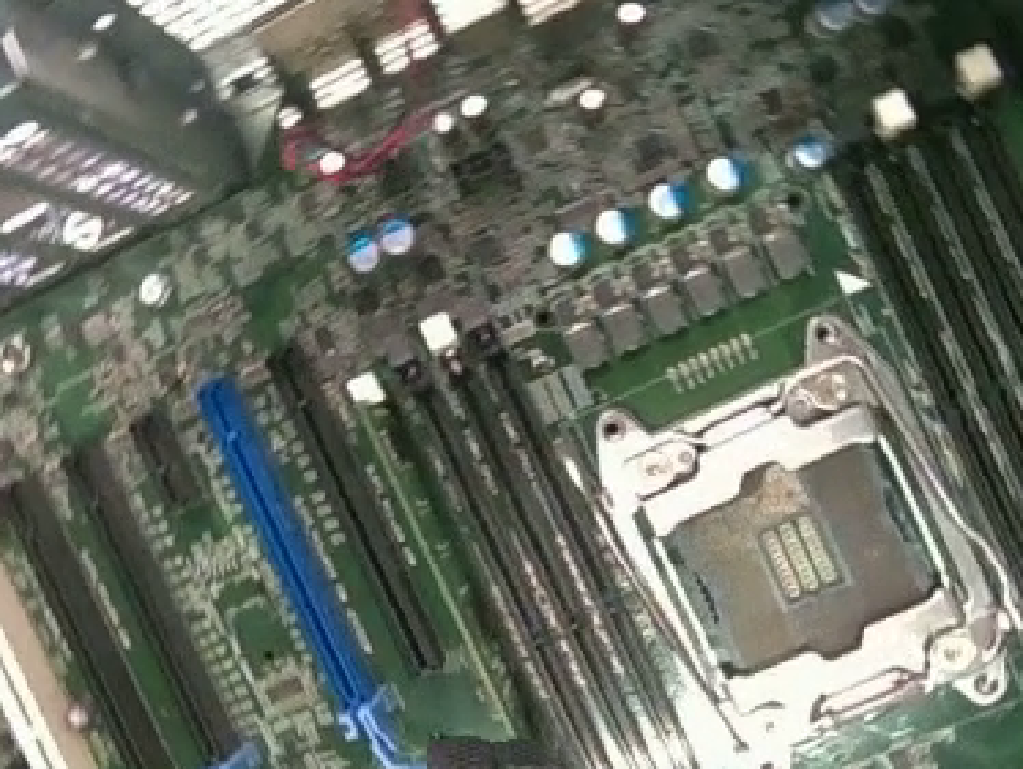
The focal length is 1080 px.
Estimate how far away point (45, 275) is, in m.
0.28
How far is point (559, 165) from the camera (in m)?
0.27
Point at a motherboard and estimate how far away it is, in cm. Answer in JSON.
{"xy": [696, 431], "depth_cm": 26.4}
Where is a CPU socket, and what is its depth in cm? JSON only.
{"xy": [797, 540], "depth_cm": 26.4}
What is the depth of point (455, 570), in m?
0.28
